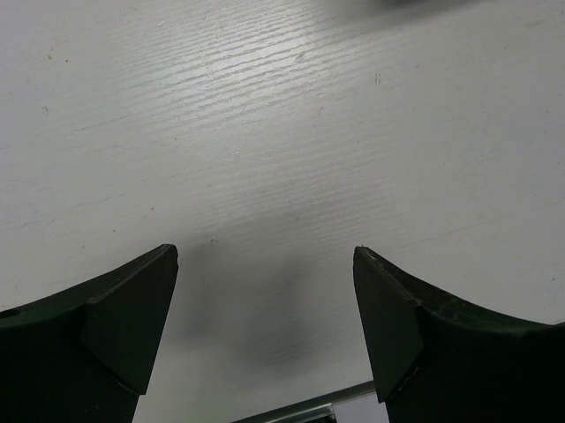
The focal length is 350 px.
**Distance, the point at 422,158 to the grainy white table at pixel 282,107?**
95 mm

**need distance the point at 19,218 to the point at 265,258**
154 mm

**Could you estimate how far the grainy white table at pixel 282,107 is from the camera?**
210 mm

